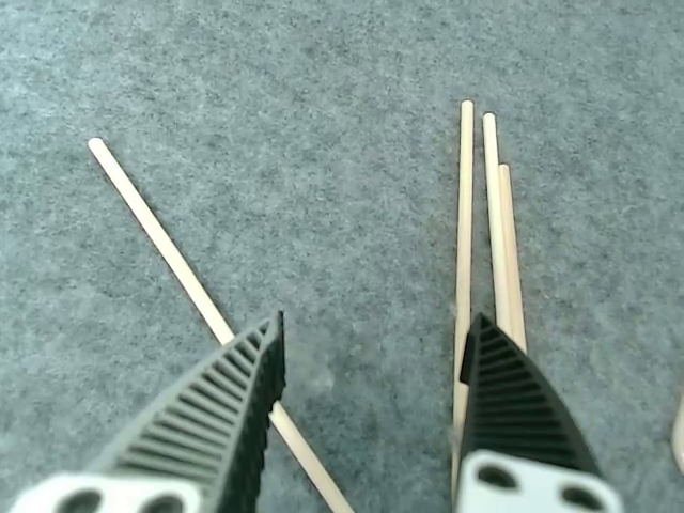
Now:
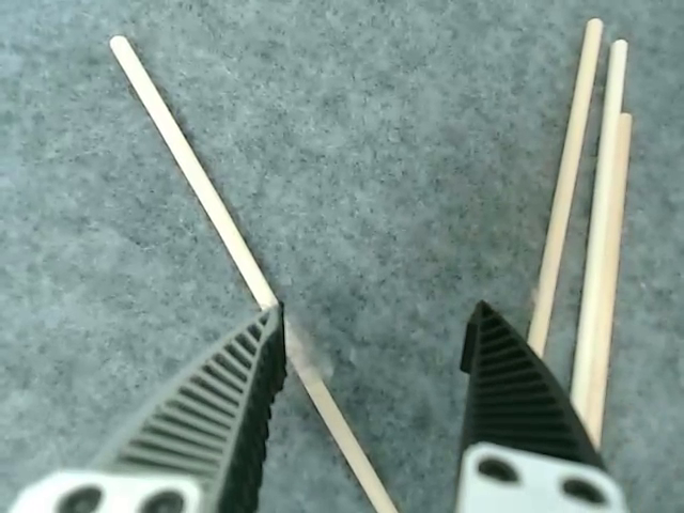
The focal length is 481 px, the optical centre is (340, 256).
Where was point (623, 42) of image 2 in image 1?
[491, 114]
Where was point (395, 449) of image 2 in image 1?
[350, 460]
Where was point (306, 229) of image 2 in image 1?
[253, 273]
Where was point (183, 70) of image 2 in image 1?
[146, 160]
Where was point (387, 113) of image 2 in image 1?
[313, 179]
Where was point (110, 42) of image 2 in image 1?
[88, 143]
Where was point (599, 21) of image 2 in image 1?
[470, 102]
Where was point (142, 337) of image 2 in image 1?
[114, 375]
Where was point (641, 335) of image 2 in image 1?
[554, 338]
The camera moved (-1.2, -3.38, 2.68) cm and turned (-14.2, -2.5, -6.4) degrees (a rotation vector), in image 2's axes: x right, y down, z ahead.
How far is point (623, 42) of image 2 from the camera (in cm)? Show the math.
In image 1: (491, 114)
Lens distortion: small
Corrected for the turn = (491, 114) rotated by (14.2, 2.5, 6.4) degrees = (557, -10)
Disparity in x = 557 − 623 = -66 px
Pixels from centre = 557 − 340 = 217 px
Depth = (focal length × move right − pixels from centre × move ahead) / disparity = (481 × (-1.2) − 217 × 2.68) / (-66) = (-577.2 − 581.56) / (-66) = -1158.76 / (-66) = 17.6 cm
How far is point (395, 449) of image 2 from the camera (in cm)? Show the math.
In image 1: (350, 460)
Lens distortion: small
Corrected for the turn = (350, 460) rotated by (14.2, 2.5, 6.4) degrees = (355, 332)
Disparity in y = 332 − 449 = -117 px
Pixels from centre = 332 − 256 = 76 px
Depth = (focal length × move down − pixels from centre × move ahead) / disparity = (481 × (-3.38) − 76 × 2.68) / (-117) = (-1625.78 − 203.68) / (-117) = -1829.46 / (-117) = 15.6 cm
